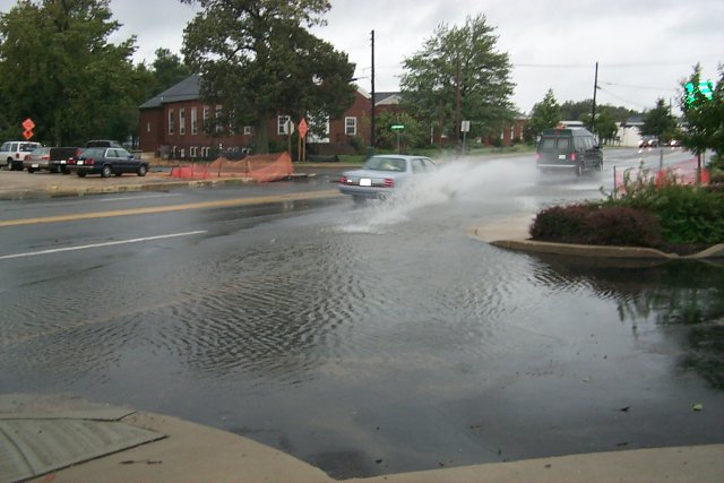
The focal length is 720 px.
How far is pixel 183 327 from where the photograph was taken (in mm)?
7457

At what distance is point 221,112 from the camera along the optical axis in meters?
51.7

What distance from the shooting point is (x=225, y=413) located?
518 centimetres

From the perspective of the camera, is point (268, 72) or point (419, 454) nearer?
point (419, 454)

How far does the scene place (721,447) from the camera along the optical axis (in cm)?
443

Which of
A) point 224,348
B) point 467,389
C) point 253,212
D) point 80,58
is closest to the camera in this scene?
point 467,389

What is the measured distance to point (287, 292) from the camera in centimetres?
909

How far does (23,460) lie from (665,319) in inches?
244

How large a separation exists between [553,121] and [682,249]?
64.3 metres

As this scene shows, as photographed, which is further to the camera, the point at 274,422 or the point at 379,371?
the point at 379,371

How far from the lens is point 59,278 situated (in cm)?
1004

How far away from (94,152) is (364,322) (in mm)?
30865

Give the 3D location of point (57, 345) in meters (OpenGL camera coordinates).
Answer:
(-2.89, -0.99, -6.85)

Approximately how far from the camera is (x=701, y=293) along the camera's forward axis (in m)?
8.83

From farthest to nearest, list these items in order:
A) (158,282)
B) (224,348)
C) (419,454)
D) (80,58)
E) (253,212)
(80,58) > (253,212) > (158,282) > (224,348) > (419,454)

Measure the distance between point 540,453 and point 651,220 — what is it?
26.4ft

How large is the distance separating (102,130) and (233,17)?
24.0 m

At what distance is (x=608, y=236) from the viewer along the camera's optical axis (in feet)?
38.1

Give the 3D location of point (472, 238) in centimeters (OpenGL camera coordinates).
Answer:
(208, 6, -1362)

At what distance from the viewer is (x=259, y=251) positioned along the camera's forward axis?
12.3m

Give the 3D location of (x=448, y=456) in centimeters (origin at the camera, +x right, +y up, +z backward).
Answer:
(53, -132, -442)

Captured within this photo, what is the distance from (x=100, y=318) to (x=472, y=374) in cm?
421

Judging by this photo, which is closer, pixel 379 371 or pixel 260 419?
pixel 260 419
